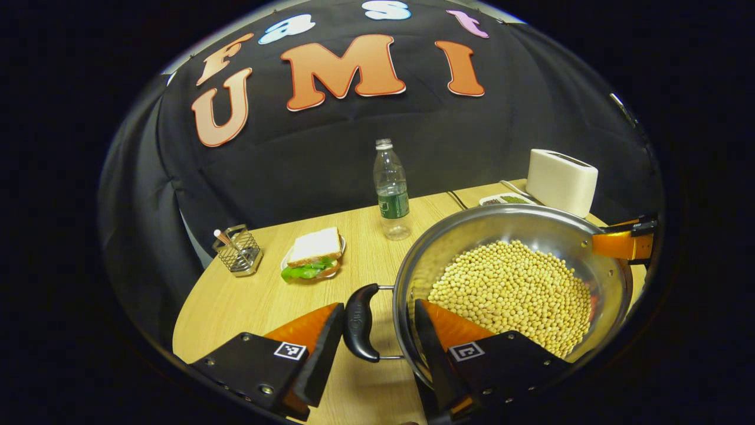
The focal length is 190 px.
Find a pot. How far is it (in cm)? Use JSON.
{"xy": [468, 232], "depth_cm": 21.6}
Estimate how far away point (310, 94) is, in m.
0.421
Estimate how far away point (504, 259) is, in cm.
19.8
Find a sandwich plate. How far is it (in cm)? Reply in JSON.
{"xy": [331, 275], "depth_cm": 31.8}
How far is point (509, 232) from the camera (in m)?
0.214
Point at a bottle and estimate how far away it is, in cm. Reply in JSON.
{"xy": [389, 175], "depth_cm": 31.9}
